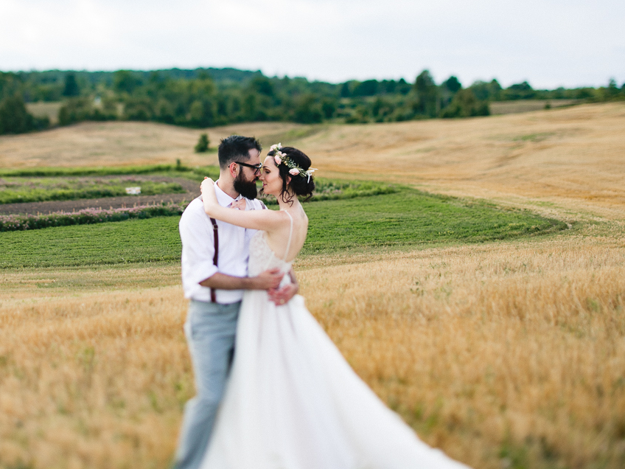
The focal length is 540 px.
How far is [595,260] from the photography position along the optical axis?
13803mm

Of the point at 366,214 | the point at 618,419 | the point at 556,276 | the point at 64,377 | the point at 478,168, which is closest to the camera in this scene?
the point at 618,419

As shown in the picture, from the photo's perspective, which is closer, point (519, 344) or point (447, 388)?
point (447, 388)

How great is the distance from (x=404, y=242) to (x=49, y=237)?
59.2 feet

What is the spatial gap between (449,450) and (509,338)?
2628 millimetres

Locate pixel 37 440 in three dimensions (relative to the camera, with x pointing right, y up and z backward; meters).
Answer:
(-2.19, -1.64, -4.17)

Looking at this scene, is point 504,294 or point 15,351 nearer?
point 15,351

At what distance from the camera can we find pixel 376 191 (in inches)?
1698

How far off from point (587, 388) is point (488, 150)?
60294 mm

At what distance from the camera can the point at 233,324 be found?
4.71 m

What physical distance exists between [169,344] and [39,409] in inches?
82.3

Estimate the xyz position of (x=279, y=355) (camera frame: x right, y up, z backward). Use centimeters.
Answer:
(-27, -98, -439)

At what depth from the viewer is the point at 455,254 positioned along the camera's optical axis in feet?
64.8

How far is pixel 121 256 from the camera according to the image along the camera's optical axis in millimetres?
23112

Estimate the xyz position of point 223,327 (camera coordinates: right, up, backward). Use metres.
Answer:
(-0.77, -0.81, -4.65)

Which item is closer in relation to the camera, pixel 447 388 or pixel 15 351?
pixel 447 388

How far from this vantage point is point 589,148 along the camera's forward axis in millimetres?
52681

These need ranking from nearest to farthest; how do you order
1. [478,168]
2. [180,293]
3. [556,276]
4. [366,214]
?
[556,276], [180,293], [366,214], [478,168]

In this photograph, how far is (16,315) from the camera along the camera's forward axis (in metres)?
9.84

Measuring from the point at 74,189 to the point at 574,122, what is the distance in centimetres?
6168

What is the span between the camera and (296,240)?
495 cm

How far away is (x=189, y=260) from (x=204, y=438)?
152 cm

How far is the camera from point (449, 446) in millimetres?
4225
